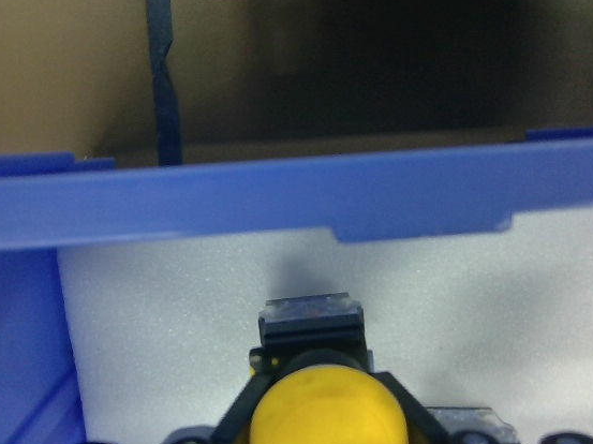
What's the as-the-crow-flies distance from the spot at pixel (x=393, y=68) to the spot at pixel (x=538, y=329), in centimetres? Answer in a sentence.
Measured in 3D, the distance from the spot at pixel (x=393, y=68) to the spot at pixel (x=538, y=329) is 12.5 centimeters.

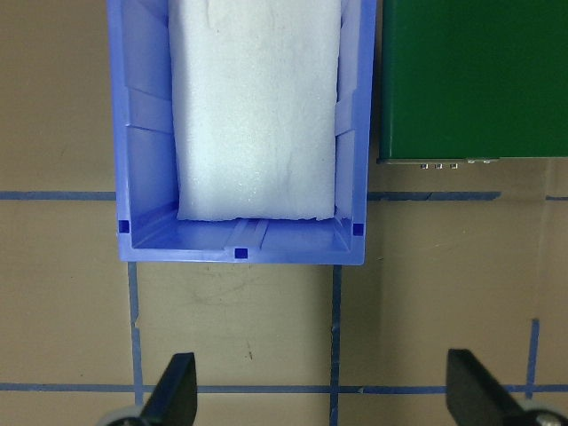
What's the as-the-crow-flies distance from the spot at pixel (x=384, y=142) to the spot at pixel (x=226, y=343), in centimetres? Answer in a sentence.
Measured in 3D, the distance from the spot at pixel (x=384, y=142) to the spot at pixel (x=226, y=343) is 29.7 centimeters.

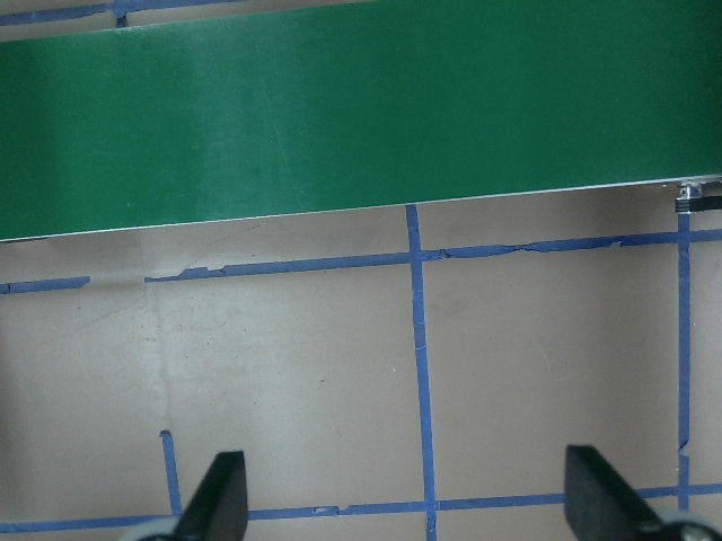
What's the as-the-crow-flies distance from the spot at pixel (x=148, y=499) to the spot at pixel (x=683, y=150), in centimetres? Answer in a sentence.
Measured in 3D, the distance from the spot at pixel (x=148, y=499) to the spot at pixel (x=683, y=150) is 55.8 centimeters.

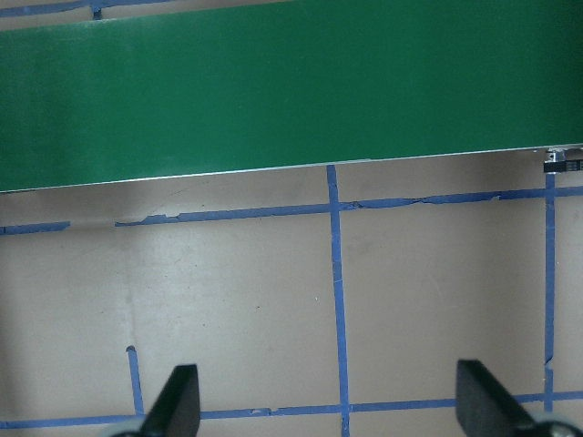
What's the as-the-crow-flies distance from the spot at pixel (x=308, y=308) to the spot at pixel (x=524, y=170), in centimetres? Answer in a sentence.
Measured in 3D, the distance from the spot at pixel (x=308, y=308) to the spot at pixel (x=524, y=170) is 28.3 centimeters.

